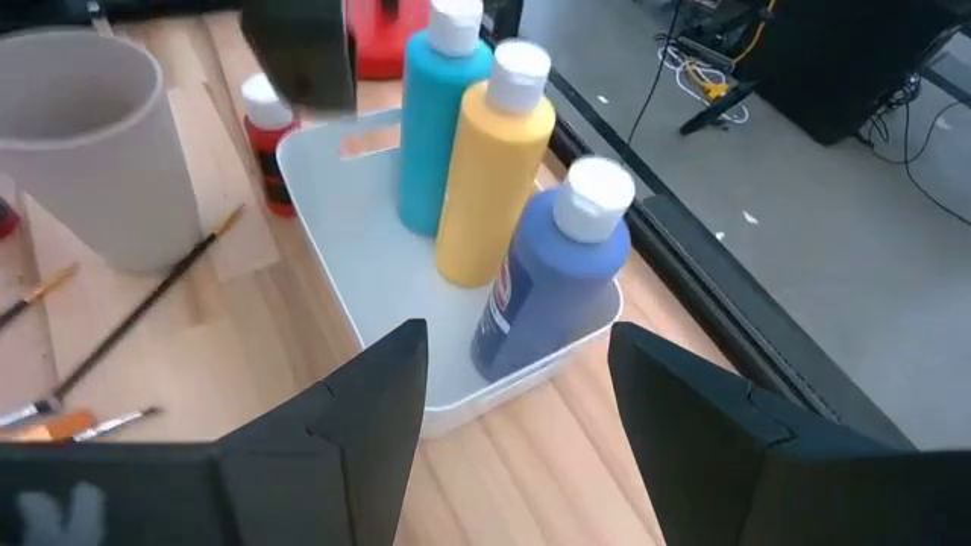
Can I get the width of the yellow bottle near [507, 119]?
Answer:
0.046 m
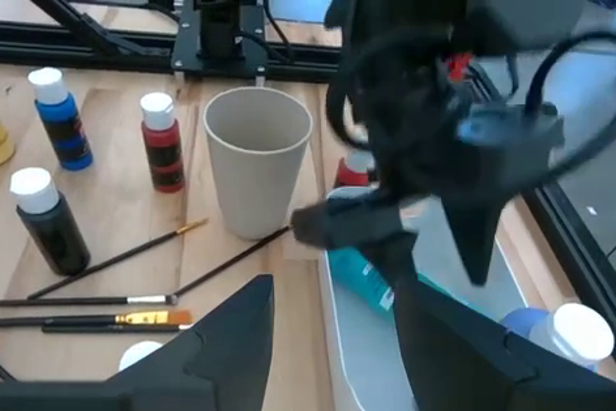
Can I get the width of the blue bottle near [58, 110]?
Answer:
0.033 m
